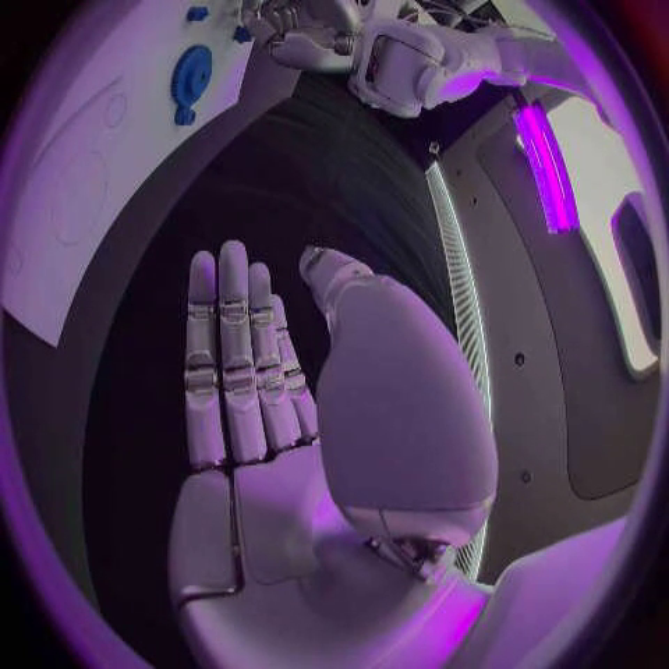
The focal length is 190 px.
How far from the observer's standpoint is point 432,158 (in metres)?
1.964

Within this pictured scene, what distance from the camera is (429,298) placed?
37.71 inches
